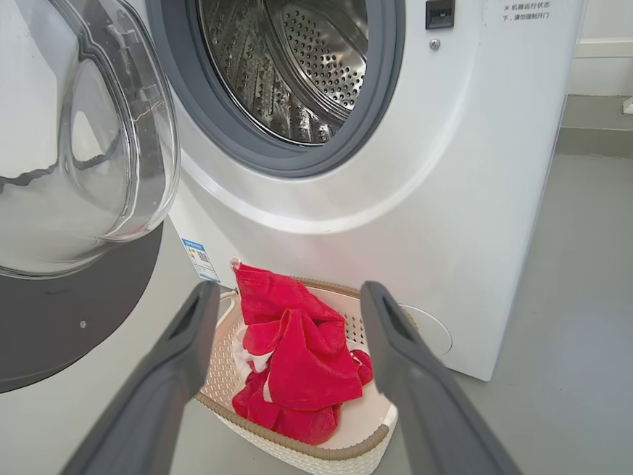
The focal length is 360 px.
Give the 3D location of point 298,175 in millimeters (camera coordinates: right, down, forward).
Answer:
(-24, -81, 467)

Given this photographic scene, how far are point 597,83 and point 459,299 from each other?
94.5cm

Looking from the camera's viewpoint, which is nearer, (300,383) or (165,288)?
(300,383)

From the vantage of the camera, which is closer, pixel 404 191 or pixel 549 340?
pixel 404 191

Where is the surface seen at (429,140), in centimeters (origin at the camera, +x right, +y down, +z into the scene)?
(10.6, -9.2, 35.2)

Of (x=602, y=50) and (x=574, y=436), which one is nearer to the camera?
(x=574, y=436)

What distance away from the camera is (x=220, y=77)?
1.686 feet

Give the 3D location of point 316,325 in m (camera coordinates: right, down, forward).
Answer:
(-0.001, 0.119, 0.487)

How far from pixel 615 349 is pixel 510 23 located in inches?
19.97

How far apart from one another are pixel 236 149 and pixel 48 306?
0.998 feet

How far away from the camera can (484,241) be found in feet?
1.23

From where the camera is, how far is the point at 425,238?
40.6cm

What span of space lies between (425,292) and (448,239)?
3.57 inches

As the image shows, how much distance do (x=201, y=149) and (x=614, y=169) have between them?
938mm

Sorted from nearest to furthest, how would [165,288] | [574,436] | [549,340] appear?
1. [574,436]
2. [549,340]
3. [165,288]

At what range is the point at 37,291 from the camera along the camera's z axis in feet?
0.92

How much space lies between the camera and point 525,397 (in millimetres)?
505

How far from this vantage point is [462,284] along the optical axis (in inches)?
16.47

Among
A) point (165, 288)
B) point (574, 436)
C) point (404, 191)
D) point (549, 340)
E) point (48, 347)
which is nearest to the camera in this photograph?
point (48, 347)

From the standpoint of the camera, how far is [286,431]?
0.45 metres

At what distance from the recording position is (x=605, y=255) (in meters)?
0.69

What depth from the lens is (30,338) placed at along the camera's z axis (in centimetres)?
27.6

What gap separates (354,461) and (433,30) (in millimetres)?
382
